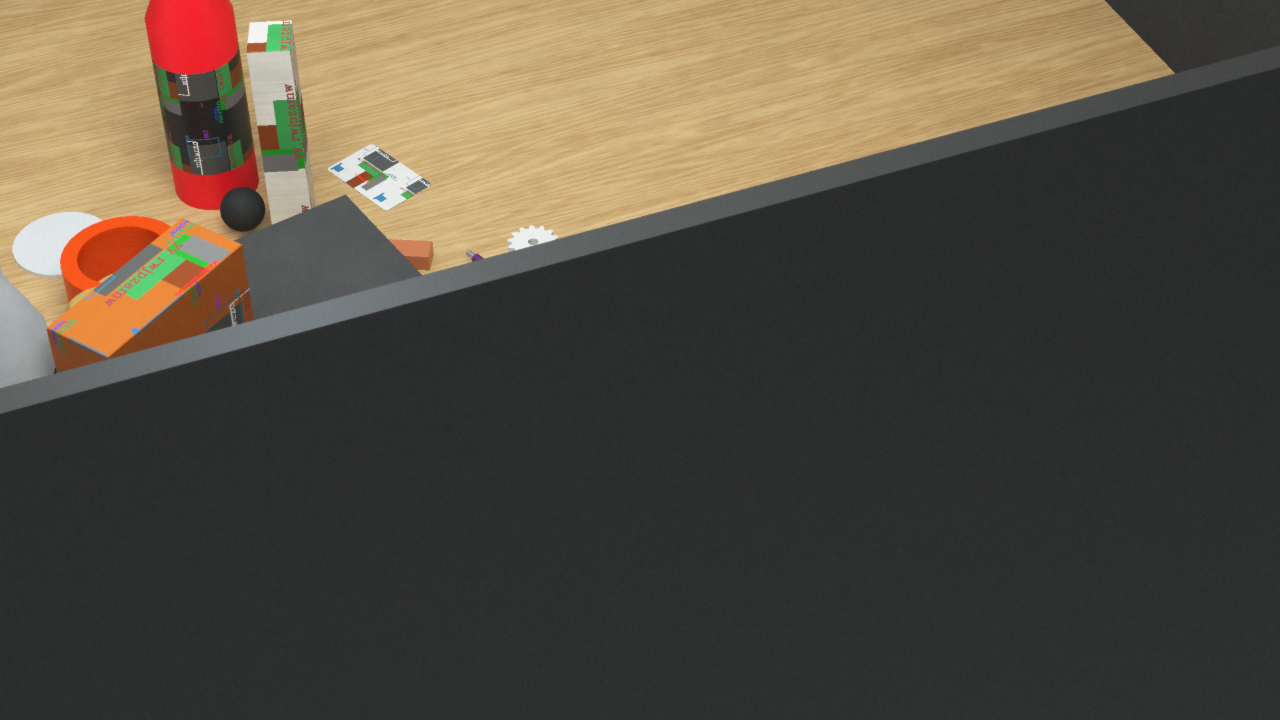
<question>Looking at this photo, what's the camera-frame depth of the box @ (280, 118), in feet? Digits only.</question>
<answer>6.9</answer>
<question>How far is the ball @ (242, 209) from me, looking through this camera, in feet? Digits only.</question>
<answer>7.1</answer>
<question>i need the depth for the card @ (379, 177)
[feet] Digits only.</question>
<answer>7.4</answer>
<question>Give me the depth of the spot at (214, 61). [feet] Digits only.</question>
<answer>7.0</answer>
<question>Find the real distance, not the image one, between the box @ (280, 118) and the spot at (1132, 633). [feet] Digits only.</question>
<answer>2.7</answer>
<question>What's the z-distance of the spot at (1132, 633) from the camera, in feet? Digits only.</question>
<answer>6.2</answer>
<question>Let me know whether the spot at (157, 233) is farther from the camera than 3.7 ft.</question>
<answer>Yes.</answer>
